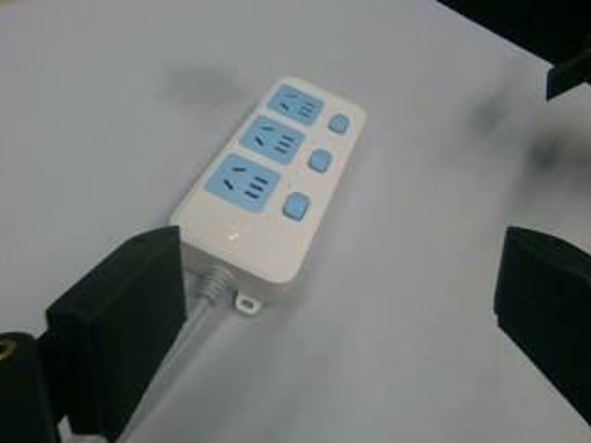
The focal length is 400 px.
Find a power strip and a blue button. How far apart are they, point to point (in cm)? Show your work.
Power strip: at (248, 215), depth ≈ 21.6 cm
Blue button: at (298, 202), depth ≈ 22.9 cm
Difference across the image ≈ 2.8 cm
Depth difference = 22.9 - 21.6 = 1.3 cm
Straight-line distance = sqrt(difference across the image^2 + depth difference^2) = sqrt(2.8^2 + 1.3^2) = 3.1 cm
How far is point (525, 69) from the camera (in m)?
0.475
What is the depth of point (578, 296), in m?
0.072
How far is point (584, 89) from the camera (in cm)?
48.5
